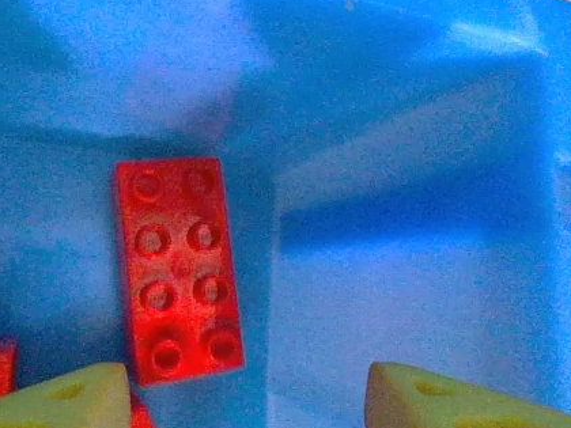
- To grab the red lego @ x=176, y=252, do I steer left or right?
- left
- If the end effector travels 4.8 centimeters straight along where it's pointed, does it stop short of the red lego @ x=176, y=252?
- yes
